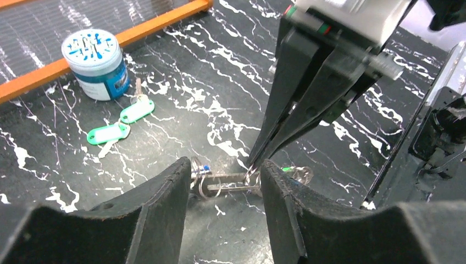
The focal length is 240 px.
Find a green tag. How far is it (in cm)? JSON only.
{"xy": [112, 132], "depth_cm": 30.7}
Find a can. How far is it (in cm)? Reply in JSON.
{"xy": [91, 50], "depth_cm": 28.3}
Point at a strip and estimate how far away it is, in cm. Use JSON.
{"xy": [34, 79], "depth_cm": 30.3}
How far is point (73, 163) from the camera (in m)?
0.28
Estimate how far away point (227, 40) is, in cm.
43.2
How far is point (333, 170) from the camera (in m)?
0.34
